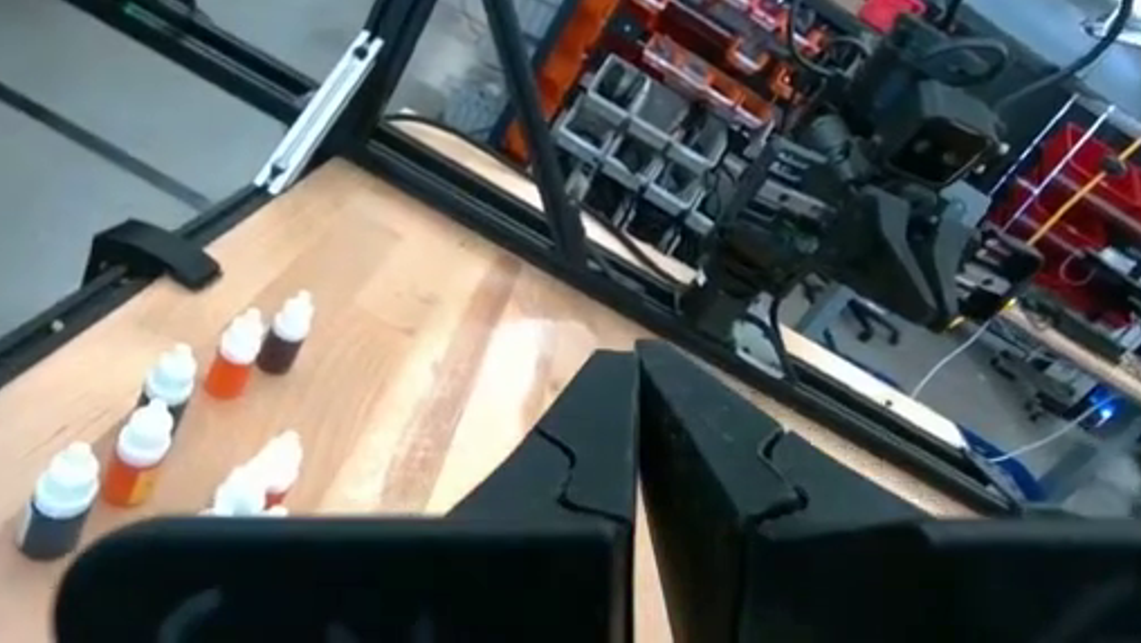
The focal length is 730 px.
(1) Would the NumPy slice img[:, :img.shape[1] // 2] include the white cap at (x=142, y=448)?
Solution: yes
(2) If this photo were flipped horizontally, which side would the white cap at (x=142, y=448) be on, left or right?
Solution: right
